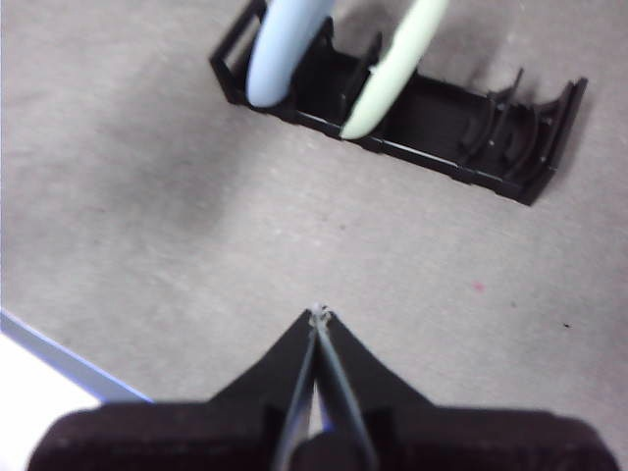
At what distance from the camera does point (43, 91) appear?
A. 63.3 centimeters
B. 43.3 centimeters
A.
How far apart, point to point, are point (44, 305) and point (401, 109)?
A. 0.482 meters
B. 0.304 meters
A.
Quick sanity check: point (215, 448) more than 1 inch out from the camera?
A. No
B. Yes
B.
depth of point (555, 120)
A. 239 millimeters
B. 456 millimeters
B.
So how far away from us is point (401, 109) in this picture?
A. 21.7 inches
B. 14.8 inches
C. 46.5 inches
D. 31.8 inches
A.
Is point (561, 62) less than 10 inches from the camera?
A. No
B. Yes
A.
